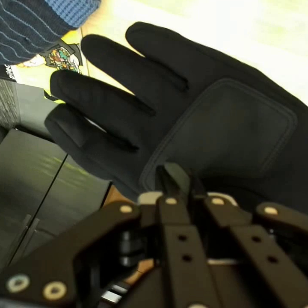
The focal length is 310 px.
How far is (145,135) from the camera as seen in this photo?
18.7 centimetres

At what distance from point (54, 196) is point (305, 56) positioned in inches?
86.26

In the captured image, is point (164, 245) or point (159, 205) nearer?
point (164, 245)

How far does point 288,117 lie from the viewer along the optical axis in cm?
17.2

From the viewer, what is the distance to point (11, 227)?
6.907 ft

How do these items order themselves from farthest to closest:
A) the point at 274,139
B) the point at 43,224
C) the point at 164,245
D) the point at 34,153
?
the point at 34,153, the point at 43,224, the point at 274,139, the point at 164,245

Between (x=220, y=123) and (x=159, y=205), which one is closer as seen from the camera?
(x=159, y=205)

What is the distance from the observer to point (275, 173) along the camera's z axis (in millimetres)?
173

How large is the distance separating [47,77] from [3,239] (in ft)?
6.181

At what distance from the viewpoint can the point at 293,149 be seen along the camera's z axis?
0.568 feet

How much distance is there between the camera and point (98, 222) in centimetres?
10.7

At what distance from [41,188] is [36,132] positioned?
56.7 cm

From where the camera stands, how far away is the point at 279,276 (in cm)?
8.2

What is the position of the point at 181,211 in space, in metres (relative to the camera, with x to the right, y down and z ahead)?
(0.010, 0.022, 0.120)

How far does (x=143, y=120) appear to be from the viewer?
0.616 feet

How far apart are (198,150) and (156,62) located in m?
0.059

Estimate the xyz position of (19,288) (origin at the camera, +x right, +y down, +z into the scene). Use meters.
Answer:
(-0.034, 0.034, 0.077)

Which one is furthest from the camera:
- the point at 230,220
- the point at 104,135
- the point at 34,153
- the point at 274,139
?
the point at 34,153

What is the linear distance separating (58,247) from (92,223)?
16mm

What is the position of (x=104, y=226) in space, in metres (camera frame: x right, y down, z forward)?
(-0.017, 0.025, 0.106)

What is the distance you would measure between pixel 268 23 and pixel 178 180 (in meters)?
0.293

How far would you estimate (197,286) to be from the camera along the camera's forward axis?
7.5cm
